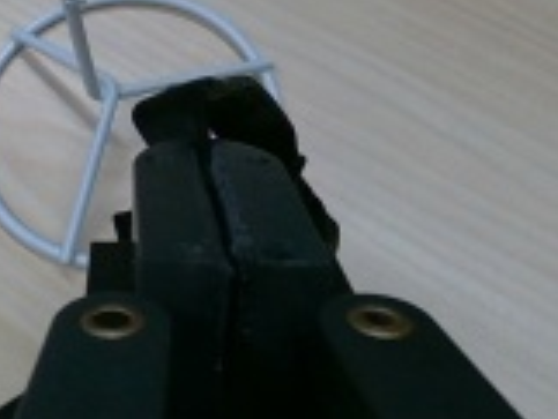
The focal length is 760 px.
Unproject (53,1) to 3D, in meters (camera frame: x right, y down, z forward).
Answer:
(-0.109, -0.101, 0.350)

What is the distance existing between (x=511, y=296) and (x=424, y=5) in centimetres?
14.0

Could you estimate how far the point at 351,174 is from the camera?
0.327m

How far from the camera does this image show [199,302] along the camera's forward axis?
3.17 inches

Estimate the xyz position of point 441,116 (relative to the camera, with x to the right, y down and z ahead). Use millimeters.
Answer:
(68, -41, 342)

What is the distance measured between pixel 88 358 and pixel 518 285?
0.891ft

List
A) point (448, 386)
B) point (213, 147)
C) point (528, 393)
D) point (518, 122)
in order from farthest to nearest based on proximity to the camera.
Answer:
point (518, 122) → point (528, 393) → point (213, 147) → point (448, 386)

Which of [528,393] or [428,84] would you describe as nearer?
[528,393]

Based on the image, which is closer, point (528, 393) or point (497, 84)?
point (528, 393)

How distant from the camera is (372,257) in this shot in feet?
1.027

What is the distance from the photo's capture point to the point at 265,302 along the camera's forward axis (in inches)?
3.14

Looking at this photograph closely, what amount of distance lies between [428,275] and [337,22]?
124 millimetres

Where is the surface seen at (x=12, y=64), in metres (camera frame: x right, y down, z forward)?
(-0.124, -0.068, 0.333)

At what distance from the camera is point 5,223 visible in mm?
298

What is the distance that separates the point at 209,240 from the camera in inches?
3.31

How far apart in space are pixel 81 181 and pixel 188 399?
224 mm

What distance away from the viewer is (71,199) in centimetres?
30.9

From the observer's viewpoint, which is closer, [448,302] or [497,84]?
[448,302]

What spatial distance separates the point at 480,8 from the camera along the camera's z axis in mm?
366

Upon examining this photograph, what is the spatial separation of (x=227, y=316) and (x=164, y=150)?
4.2 centimetres

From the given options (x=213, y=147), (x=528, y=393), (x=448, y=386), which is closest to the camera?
(x=448, y=386)

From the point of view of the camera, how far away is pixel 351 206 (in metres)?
0.321

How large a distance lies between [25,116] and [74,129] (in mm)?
24
